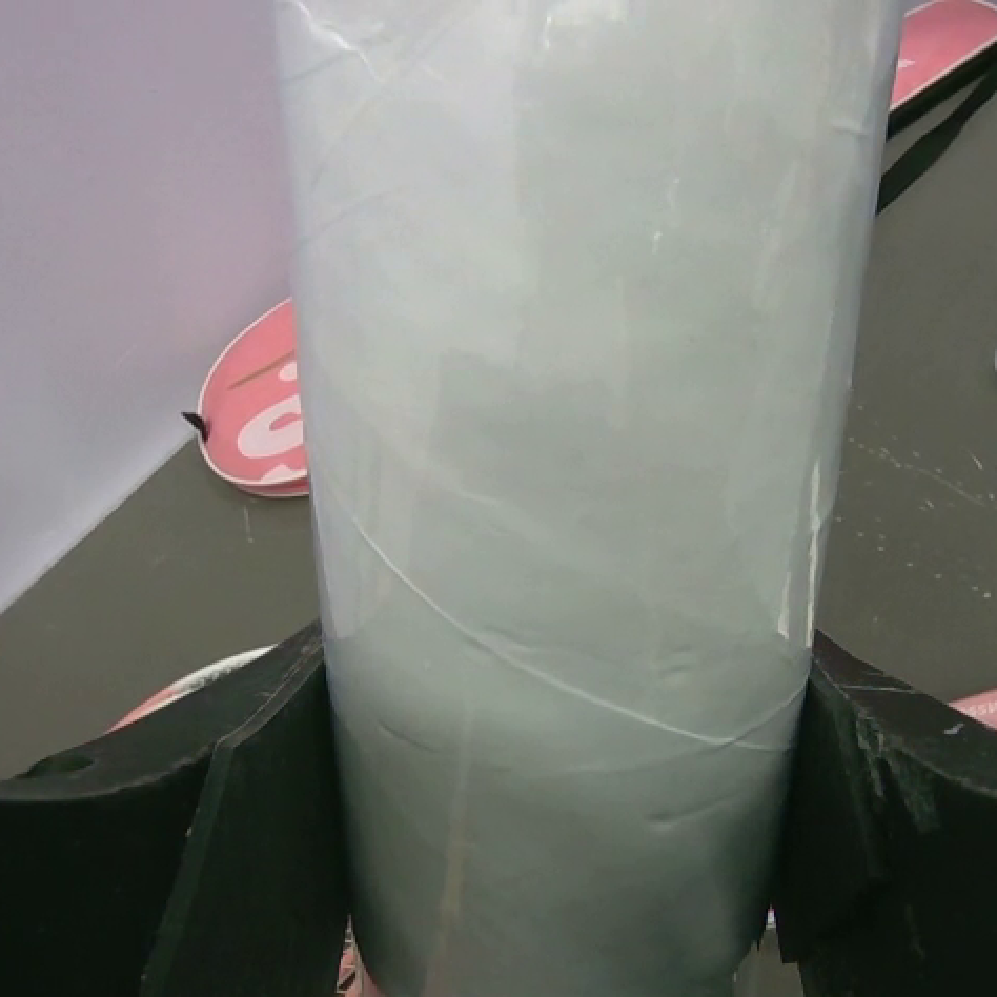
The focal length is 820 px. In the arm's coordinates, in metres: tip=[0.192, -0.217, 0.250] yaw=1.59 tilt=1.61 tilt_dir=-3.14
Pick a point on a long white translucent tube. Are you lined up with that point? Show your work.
Long white translucent tube: pixel (583, 215)
Going straight down, the gripper lands at: (768, 947)
Error right in the image ≈ 0.032 m (as if seen from straight overhead; perspective puts the point's pixel left of the landing spot)
Error up in the image ≈ -0.028 m (as if seen from straight overhead; perspective puts the point's pixel above the landing spot)
Image right, in the arm's axes = (cos(yaw), sin(yaw)) = (cos(1.59), sin(1.59)) = (-0.019, 1.000)
Image up, in the arm's axes = (-sin(yaw), cos(yaw)) = (-1.000, -0.019)
Move = error right × image right + error up × image up = 0.032 × (-0.019, 1.000) + (-0.028) × (-1.000, -0.019) = (0.027, 0.033) m
New position = tip + move = (0.192, -0.217) + (0.027, 0.033) = (0.219, -0.184) m
Length of the move = √(0.027² + 0.033²) = 0.043 m
Lined up (within 0.02 m)? 0.043 ≥ 0.02, so no
